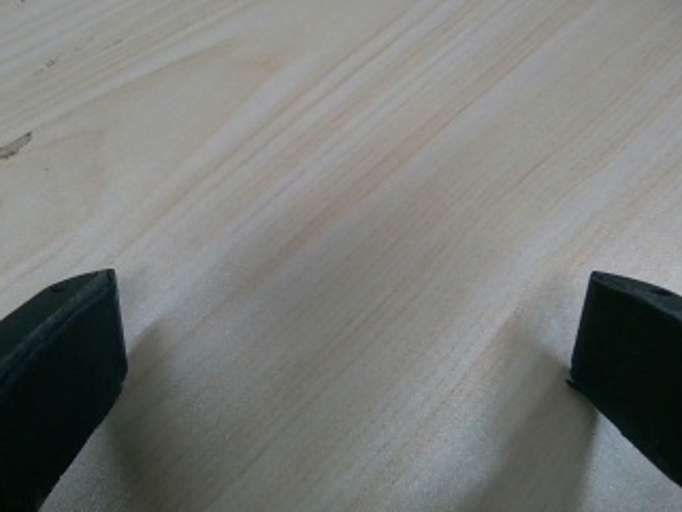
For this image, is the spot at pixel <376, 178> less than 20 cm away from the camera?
Yes
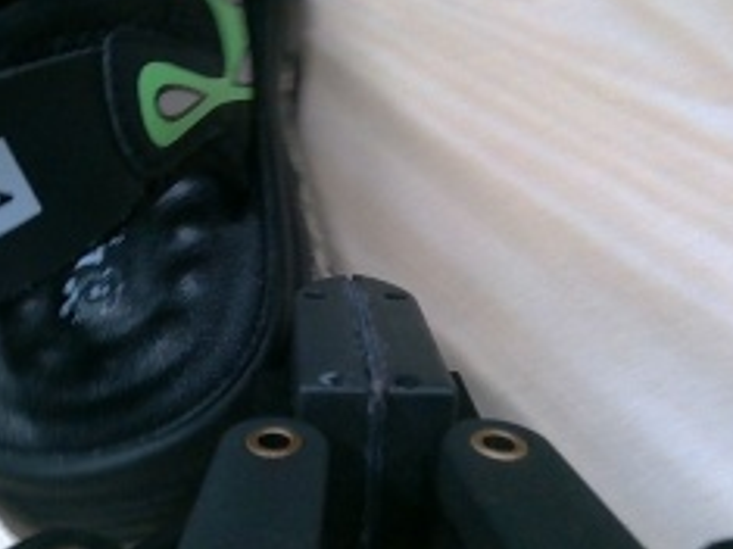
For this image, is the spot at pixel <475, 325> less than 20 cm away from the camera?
Yes
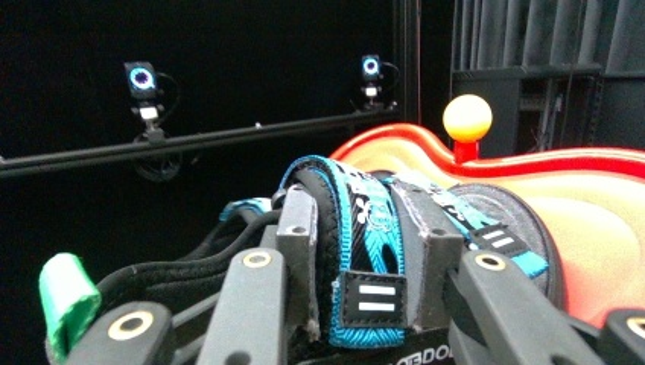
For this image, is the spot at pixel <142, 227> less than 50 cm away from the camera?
No
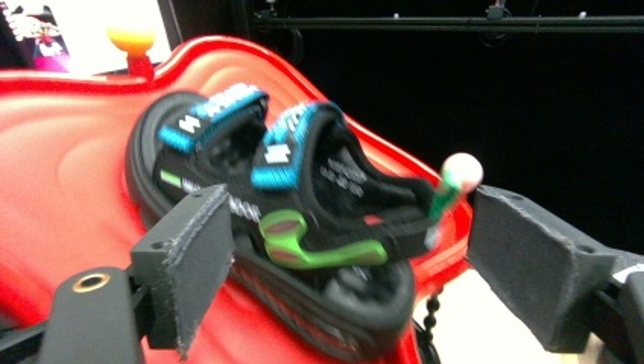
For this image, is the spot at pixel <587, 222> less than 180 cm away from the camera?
Yes
